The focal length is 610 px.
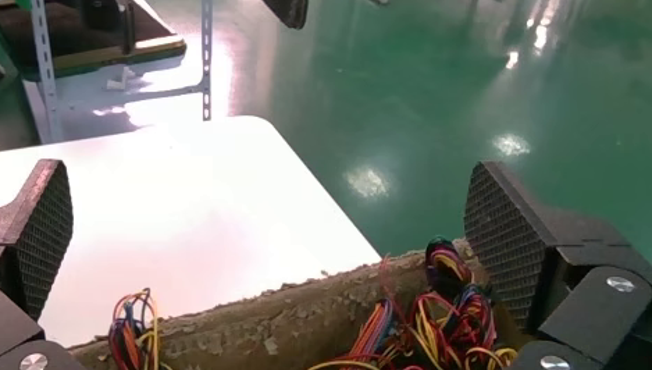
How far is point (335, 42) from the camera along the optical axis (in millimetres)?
3094

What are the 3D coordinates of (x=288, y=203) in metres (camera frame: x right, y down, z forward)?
(-0.061, 0.028, 0.948)

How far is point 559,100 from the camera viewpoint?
112.21 inches

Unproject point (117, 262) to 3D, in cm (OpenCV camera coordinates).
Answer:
(-28.5, 10.6, 80.3)

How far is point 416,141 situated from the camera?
2429mm

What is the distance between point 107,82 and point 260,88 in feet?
3.133

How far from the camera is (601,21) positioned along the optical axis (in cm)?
374.6

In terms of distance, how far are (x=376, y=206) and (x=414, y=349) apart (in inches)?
63.42

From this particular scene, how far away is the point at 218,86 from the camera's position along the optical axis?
8.418 ft

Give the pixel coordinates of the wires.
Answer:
[430, 334]

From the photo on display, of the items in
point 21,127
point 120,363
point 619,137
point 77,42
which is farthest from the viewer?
point 619,137

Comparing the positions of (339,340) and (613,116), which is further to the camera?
(613,116)

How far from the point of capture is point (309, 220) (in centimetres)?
92.3

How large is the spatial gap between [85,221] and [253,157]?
305 mm

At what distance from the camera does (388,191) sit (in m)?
2.151

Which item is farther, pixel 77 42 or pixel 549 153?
pixel 549 153

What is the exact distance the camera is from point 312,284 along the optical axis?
17.96 inches

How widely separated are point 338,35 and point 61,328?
268.7 cm
